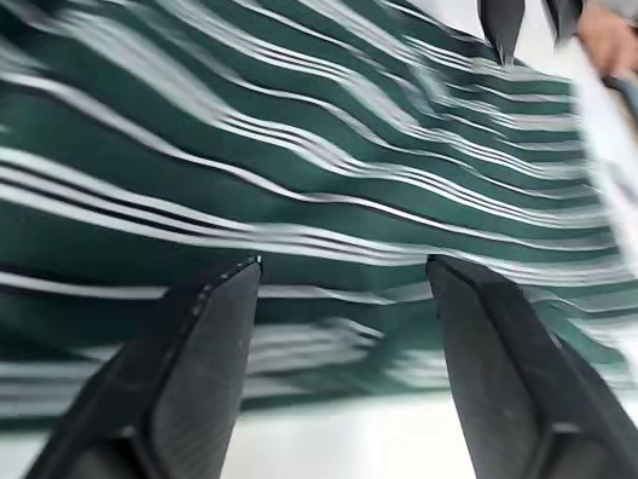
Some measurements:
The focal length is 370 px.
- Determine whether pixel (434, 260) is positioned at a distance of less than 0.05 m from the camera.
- nope
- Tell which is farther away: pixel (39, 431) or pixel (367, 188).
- That's pixel (367, 188).
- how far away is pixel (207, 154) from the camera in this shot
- That's 0.127 m.
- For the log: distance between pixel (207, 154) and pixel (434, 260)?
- I'd say 0.083 m.
